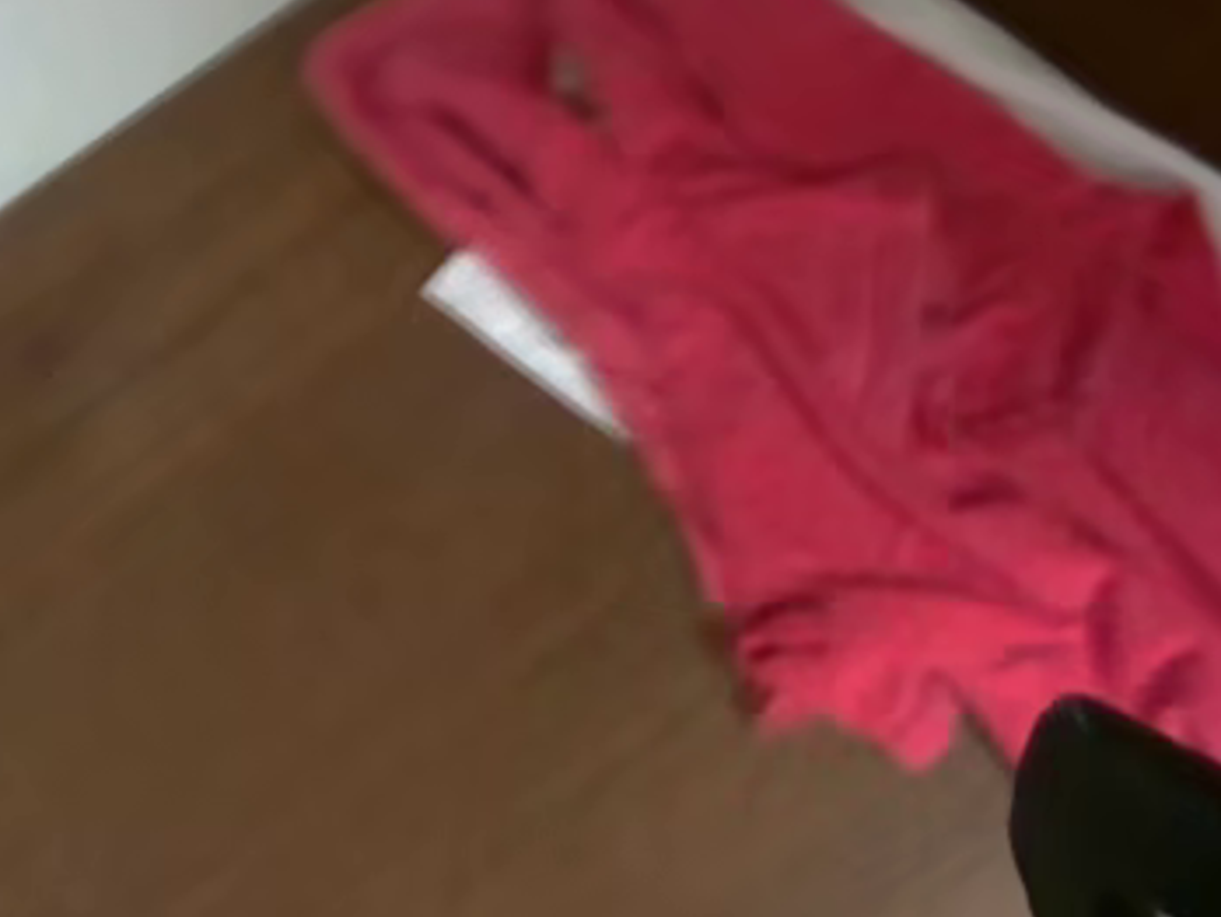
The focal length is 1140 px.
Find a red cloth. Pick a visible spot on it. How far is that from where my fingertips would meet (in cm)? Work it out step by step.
Where the fingertips would meet: pixel (487, 749), depth ≈ 9.5 cm
Red cloth: pixel (1026, 505), depth ≈ 37.1 cm
Forward = object depth - fingertip depth = 37.1 - 9.5 = 27.6 cm
Right of the fingertips ≈ 17.6 cm
Down from the fingertips ≈ 2.2 cm
Distance = sqrt(forward^2 + right^2 + down^2) = sqrt(27.6^2 + 17.6^2 + 2.2^2) = 32.8 cm
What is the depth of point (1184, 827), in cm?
7.3
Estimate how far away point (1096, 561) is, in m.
0.361
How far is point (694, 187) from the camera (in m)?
0.414
